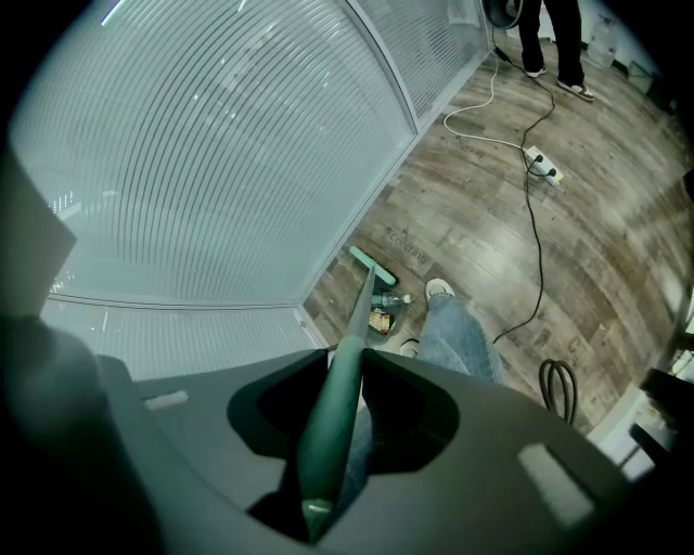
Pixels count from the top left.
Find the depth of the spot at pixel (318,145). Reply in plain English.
Approximately 50.9 cm.
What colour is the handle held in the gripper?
Dark green.
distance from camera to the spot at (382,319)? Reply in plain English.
Looks like 71.9 cm.
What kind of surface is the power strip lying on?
Floor
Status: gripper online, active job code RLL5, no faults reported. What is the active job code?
The active job code is RLL5.
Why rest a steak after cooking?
To keep its juices in.
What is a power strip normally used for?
It is used to plug several electrical devices into one outlet.
